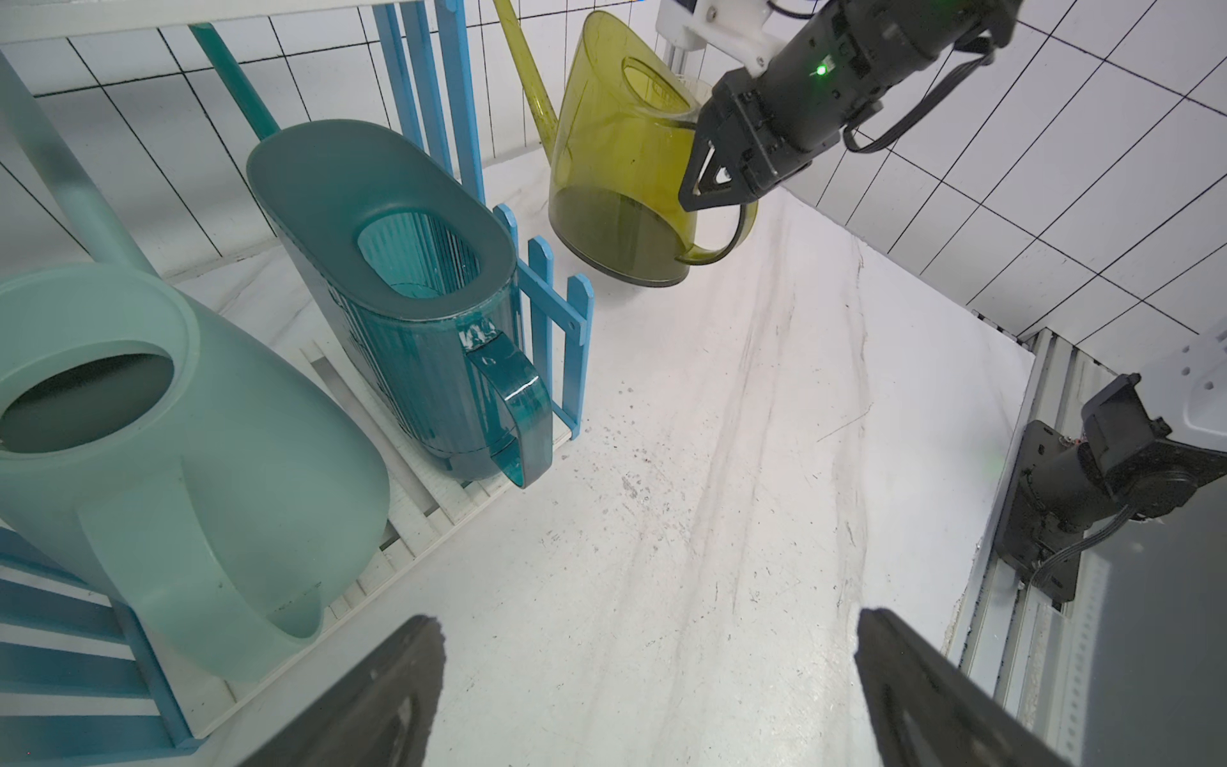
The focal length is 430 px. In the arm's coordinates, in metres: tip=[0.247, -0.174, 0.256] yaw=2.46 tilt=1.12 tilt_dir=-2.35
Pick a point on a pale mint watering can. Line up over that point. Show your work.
Pale mint watering can: pixel (193, 480)
Going straight down, the gripper lands at: (562, 690)
Error right in the image ≈ -0.157 m
Error up in the image ≈ 0.054 m
Image right, in the arm's axes = (cos(yaw), sin(yaw)) = (cos(2.46), sin(2.46)) = (-0.777, 0.630)
Image up, in the arm's axes = (-sin(yaw), cos(yaw)) = (-0.630, -0.777)
Move = error right × image right + error up × image up = -0.157 × (-0.777, 0.630) + 0.054 × (-0.630, -0.777) = (0.088, -0.141) m
New position = tip + move = (0.247, -0.174) + (0.088, -0.141) = (0.335, -0.315) m
Length of the move = √(0.088² + (-0.141)²) = 0.166 m
Lined up before the move (within 0.02 m)? 0.166 ≥ 0.02, so no
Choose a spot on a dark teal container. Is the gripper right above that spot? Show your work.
Dark teal container: pixel (402, 254)
Going straight down, the gripper lands at: (562, 690)
Error right in the image ≈ -0.112 m
Error up in the image ≈ 0.174 m
Image right, in the arm's axes = (cos(yaw), sin(yaw)) = (cos(2.46), sin(2.46)) = (-0.777, 0.630)
Image up, in the arm's axes = (-sin(yaw), cos(yaw)) = (-0.630, -0.777)
Move = error right × image right + error up × image up = -0.112 × (-0.777, 0.630) + 0.174 × (-0.630, -0.777) = (-0.023, -0.206) m
New position = tip + move = (0.247, -0.174) + (-0.023, -0.206) = (0.224, -0.380) m
Length of the move = √((-0.023)² + (-0.206)²) = 0.207 m
Lined up (within 0.02 m)? 0.207 ≥ 0.02, so no
